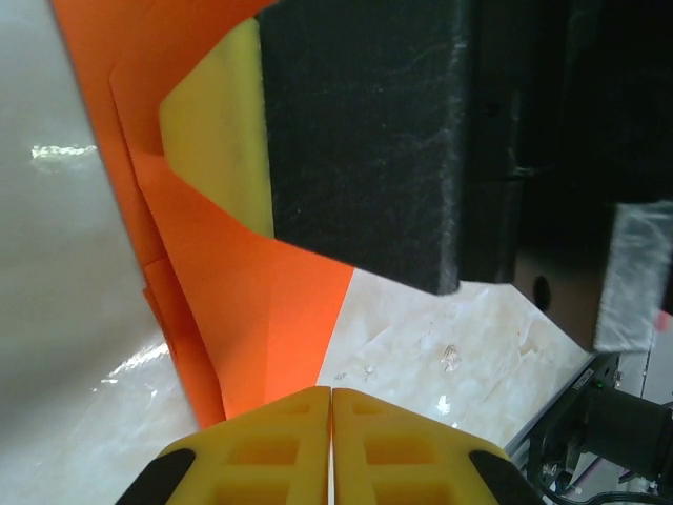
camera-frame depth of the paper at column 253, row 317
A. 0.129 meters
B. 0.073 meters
A
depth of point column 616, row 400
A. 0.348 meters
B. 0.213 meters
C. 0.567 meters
A
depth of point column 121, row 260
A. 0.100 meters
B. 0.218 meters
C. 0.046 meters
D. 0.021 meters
A
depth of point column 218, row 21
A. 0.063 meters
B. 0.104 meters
B
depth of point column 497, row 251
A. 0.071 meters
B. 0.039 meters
A
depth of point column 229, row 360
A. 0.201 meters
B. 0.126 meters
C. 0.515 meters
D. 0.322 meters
B
